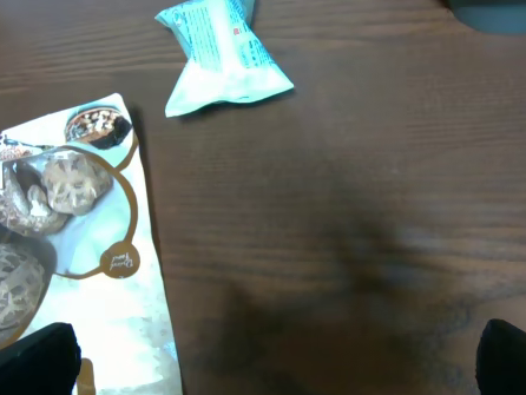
Input: How big is the sideways gap from the hand to the mushroom snack pack near (24, 197), and which way? A rough figure will do. Write numbers in words.
Output: left: fourteen centimetres
Input: Does reaching the teal snack pack near (234, 73) mean moving the hand left or right?
Output: left
Input: Teleop check — nudging the hand 30 centimetres forward, would it still be short of the mushroom snack pack near (24, 197)? Write 1 for yes and 0 for no.
Output: 0
